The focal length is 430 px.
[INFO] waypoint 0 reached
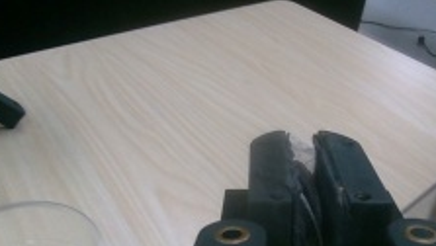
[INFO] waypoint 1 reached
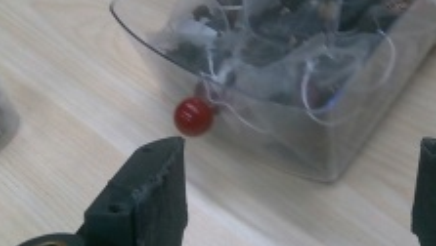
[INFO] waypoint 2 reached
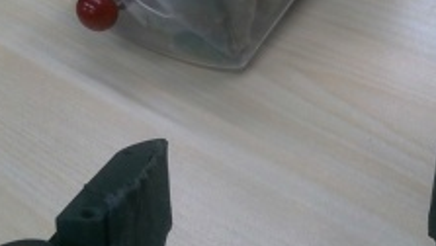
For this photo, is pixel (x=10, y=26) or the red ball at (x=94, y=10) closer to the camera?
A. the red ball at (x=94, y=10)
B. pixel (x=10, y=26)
A. the red ball at (x=94, y=10)
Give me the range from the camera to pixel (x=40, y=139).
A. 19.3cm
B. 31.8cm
A. 19.3cm
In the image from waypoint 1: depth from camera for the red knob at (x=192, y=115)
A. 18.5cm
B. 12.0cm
A. 18.5cm
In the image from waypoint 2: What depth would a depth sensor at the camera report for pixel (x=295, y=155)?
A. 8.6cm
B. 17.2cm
B. 17.2cm
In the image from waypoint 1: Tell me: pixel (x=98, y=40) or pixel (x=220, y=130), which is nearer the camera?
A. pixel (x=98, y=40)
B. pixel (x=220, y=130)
B. pixel (x=220, y=130)
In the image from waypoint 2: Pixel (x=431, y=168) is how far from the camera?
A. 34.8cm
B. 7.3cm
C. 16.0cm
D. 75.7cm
C. 16.0cm
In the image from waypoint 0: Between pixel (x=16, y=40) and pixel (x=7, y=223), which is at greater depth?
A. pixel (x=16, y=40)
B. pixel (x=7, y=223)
A. pixel (x=16, y=40)
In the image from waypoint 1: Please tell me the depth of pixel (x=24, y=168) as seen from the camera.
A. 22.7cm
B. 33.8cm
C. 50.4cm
A. 22.7cm
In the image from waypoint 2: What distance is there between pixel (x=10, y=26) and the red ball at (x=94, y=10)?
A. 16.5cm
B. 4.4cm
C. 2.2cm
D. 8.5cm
D. 8.5cm
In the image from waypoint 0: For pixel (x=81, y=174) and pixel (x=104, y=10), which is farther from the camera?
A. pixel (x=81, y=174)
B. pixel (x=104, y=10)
B. pixel (x=104, y=10)
